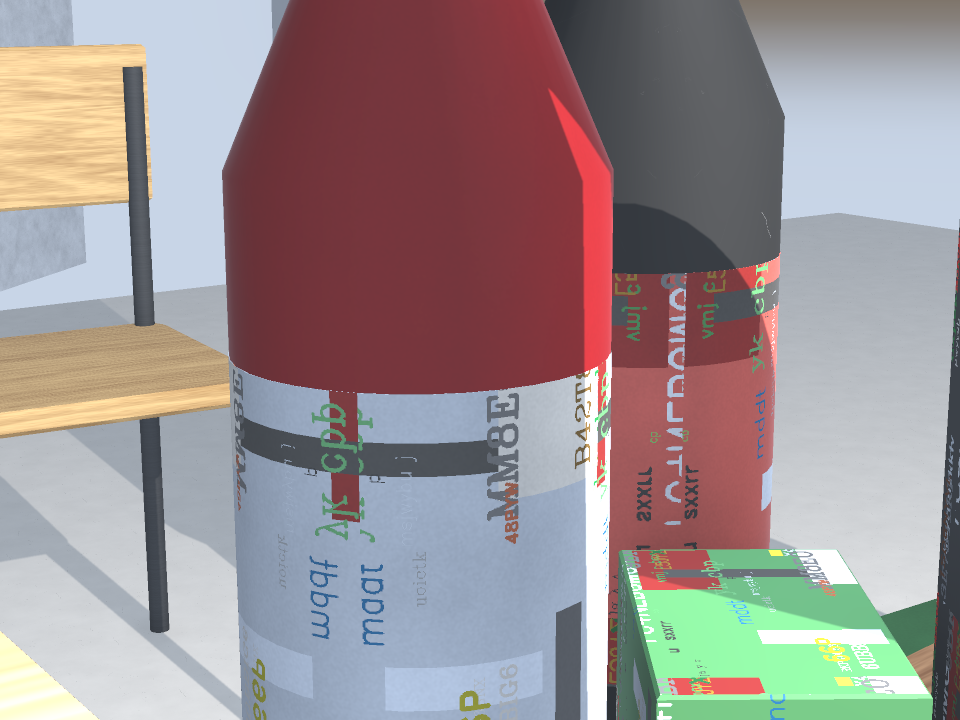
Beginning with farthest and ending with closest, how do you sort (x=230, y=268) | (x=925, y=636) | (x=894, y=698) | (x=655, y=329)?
(x=925, y=636) → (x=655, y=329) → (x=894, y=698) → (x=230, y=268)

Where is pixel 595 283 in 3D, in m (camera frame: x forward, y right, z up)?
(0.314, 0.022, 0.014)

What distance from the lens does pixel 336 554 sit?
0.307 meters

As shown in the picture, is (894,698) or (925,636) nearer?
(894,698)

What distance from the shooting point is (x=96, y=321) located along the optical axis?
4.705 m

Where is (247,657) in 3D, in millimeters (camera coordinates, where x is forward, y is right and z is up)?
(332, -46, -59)

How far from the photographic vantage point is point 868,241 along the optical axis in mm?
6073

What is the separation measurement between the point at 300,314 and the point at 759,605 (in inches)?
5.69

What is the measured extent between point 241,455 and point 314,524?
0.024 m

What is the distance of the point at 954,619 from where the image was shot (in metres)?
0.375

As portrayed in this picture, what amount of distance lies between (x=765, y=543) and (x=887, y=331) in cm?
420.6

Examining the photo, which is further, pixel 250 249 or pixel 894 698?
pixel 894 698

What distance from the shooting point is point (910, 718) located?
33.9cm

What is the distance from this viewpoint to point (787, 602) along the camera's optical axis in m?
0.388

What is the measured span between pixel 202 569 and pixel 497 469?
8.149ft

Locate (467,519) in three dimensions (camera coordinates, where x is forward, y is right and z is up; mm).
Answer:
(304, -2, -29)

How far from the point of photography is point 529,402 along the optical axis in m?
0.304

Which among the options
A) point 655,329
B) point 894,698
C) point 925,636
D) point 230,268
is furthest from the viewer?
point 925,636

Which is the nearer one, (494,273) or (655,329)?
(494,273)

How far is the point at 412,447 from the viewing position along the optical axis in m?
0.300

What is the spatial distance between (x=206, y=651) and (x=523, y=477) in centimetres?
215.9

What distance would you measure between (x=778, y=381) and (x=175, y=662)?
6.613 feet

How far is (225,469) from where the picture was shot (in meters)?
3.280
